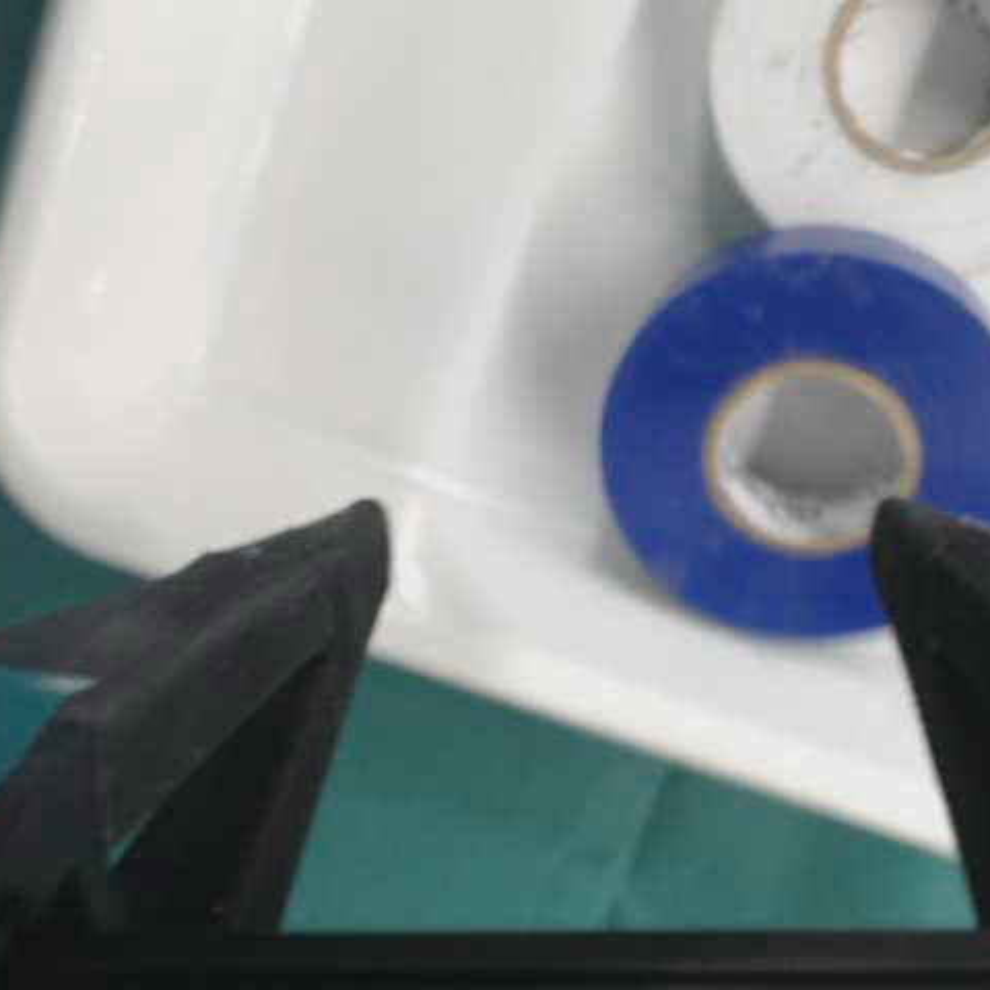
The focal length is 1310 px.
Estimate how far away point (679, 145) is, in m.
0.252
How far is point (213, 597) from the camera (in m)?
0.120
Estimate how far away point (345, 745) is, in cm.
27.0
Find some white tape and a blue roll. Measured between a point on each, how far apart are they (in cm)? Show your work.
White tape: pixel (962, 128), depth ≈ 23.9 cm
Blue roll: pixel (821, 376), depth ≈ 22.4 cm
Difference across the image ≈ 5.4 cm
Depth difference = 23.9 - 22.4 = 1.5 cm
Total distance = √(difference across the image² + depth difference²) = √(5.4² + 1.5²) = 5.6 cm
